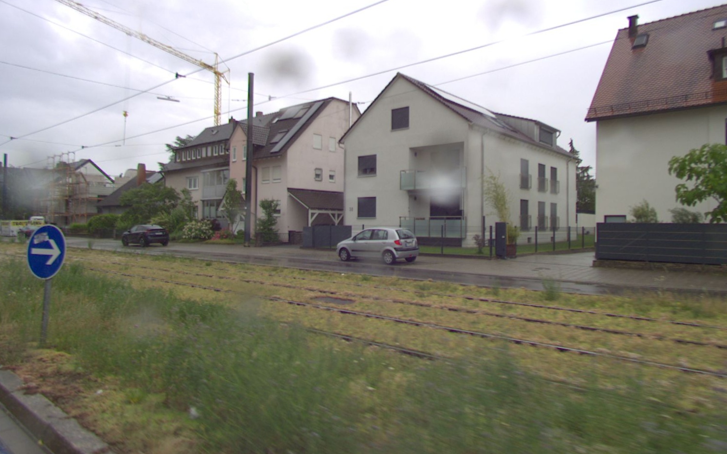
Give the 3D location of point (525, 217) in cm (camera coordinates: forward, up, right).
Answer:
(3349, 64, 1135)

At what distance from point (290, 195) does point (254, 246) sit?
4732mm

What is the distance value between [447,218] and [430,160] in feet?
12.7

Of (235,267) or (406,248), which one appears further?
(406,248)

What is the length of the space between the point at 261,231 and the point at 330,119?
1097cm

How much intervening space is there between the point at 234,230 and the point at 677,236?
32.8m

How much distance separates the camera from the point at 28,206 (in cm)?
7247

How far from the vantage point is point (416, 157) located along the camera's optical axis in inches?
1220

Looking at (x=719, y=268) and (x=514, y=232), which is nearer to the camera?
(x=719, y=268)

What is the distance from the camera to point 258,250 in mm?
31903

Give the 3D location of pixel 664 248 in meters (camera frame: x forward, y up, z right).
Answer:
(16.62, -0.72, 10.53)

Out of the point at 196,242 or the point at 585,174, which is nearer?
the point at 196,242

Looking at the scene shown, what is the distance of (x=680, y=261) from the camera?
16.2 meters

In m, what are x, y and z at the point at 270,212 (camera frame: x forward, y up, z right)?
(36.93, 1.14, -7.12)

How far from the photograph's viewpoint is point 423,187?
2890cm

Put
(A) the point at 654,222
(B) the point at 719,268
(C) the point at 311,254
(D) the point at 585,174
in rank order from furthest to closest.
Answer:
(D) the point at 585,174 → (C) the point at 311,254 → (A) the point at 654,222 → (B) the point at 719,268

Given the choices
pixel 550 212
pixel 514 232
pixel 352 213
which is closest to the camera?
pixel 514 232

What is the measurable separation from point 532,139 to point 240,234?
23828 mm

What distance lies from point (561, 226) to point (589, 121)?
18.4 metres

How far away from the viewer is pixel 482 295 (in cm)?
1100

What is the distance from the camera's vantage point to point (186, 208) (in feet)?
130

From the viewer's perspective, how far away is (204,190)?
1741 inches

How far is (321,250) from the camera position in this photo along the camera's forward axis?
1133 inches
